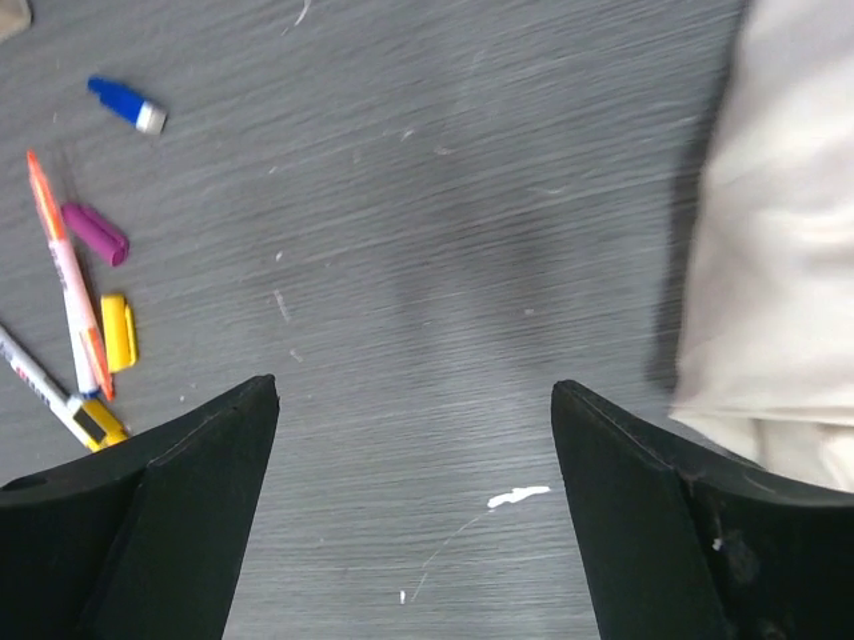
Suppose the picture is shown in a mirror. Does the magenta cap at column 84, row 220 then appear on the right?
yes
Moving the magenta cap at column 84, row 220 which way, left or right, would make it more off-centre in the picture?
left
